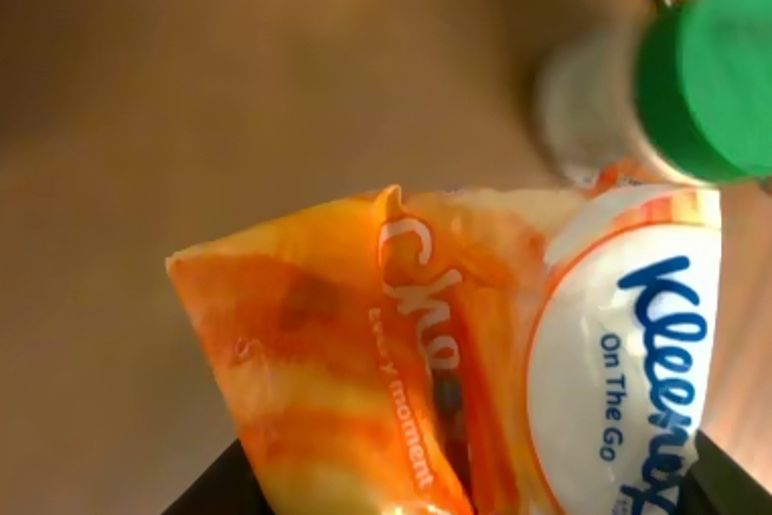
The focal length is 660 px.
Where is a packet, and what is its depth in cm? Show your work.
Position in the image: (477, 325)
Endpoints: (219, 383), (706, 383)
Size in pixels = 706 - 219 = 487 px
Actual size ≈ 5.1 cm
Depth = focal length · actual size / size in pixels = 660 · 5.1 / 487 = 6.9 cm
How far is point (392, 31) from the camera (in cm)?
25.1
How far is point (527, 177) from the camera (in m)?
0.27
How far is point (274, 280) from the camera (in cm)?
7.0
